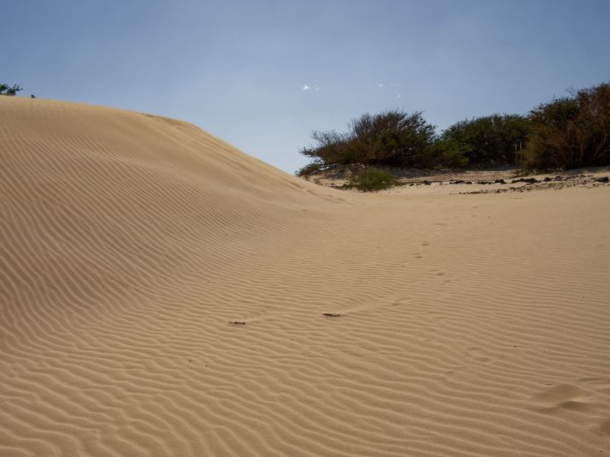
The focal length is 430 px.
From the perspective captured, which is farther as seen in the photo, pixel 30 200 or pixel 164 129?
pixel 164 129

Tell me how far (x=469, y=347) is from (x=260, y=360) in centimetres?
173

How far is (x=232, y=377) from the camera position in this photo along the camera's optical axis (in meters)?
3.40

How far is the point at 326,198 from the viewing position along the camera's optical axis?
13519mm

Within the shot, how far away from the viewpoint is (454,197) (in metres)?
14.4

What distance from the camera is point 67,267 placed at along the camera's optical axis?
5.63 meters

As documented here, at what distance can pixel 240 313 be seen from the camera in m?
4.84

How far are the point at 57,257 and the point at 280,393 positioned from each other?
4195 millimetres

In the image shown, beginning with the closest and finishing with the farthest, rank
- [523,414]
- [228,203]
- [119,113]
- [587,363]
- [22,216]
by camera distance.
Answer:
[523,414] → [587,363] → [22,216] → [228,203] → [119,113]

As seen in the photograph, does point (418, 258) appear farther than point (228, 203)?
No

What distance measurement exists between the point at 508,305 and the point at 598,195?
9.18m

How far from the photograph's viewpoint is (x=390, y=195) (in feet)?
56.0

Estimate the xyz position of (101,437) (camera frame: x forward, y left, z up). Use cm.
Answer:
(266, 128, -131)

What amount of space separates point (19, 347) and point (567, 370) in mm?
4719

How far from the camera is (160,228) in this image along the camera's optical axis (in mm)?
7489

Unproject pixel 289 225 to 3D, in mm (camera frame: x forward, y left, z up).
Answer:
(9447, 353, 65)

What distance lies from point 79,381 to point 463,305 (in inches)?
143

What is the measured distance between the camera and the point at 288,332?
166 inches

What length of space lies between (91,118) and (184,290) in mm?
8884

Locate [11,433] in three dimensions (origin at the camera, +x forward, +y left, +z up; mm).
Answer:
(2759, 1928, -1349)

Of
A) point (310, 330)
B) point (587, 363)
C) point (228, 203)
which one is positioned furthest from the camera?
point (228, 203)

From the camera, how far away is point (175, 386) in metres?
3.28

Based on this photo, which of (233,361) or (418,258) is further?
(418,258)
